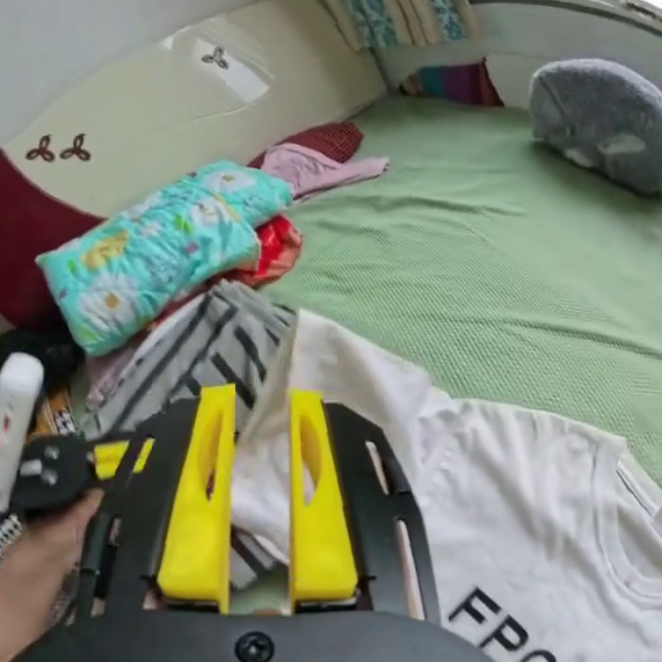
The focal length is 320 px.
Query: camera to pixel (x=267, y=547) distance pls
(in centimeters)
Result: 29 cm
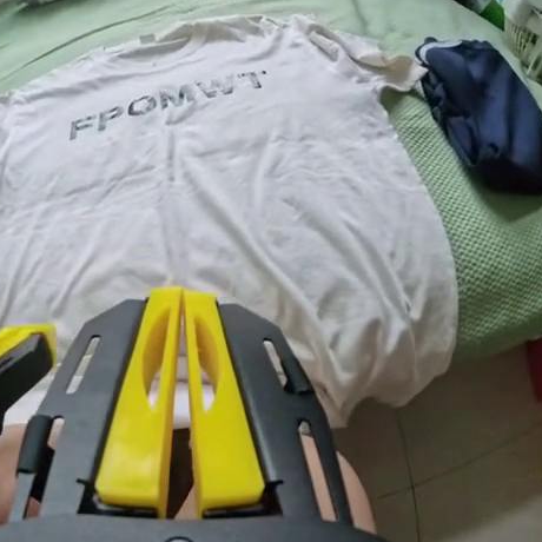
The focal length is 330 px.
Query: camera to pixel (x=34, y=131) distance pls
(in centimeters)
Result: 46 cm
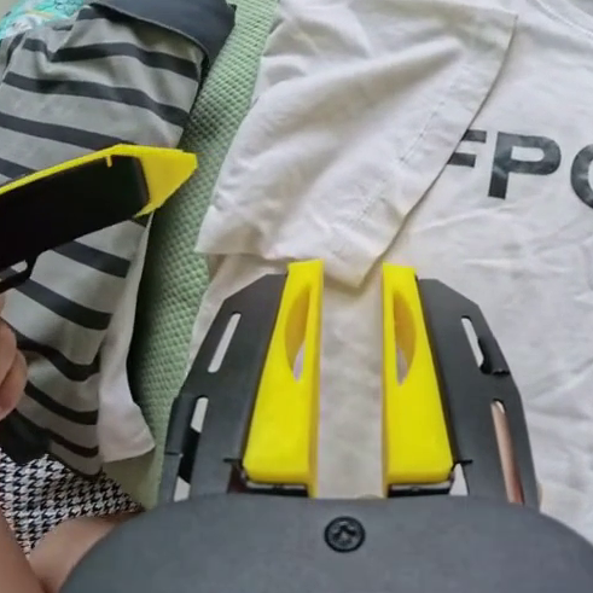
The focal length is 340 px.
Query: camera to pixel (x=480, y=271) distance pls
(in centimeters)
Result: 18 cm
